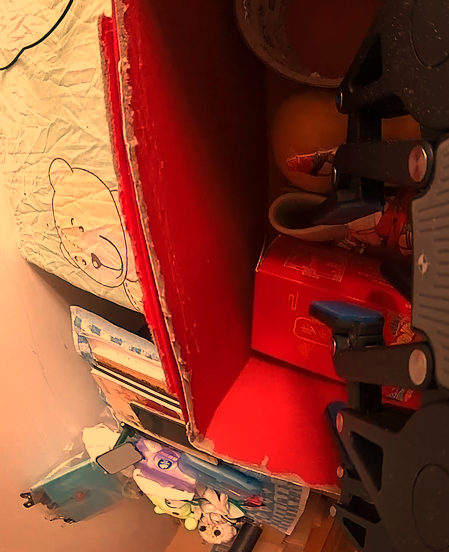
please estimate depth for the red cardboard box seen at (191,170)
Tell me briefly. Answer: Around 15.1 cm.
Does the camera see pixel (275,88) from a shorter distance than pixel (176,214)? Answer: no
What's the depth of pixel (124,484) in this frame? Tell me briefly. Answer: Close to 70.1 cm.
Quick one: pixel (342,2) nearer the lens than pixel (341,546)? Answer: yes
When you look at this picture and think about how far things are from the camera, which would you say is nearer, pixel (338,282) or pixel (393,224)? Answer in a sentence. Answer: Pixel (393,224) is closer to the camera.
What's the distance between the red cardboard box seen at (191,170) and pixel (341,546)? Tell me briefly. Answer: Around 256.0 cm, point to point.
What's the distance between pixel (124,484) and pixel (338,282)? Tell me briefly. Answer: Roughly 77.1 cm in a straight line.
